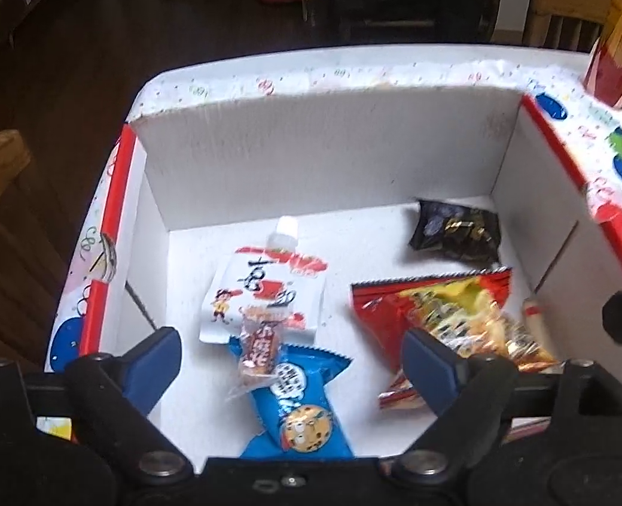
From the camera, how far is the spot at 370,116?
Around 28.9 centimetres
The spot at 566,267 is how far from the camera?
Around 25.9 centimetres
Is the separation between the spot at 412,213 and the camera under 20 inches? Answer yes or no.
Yes
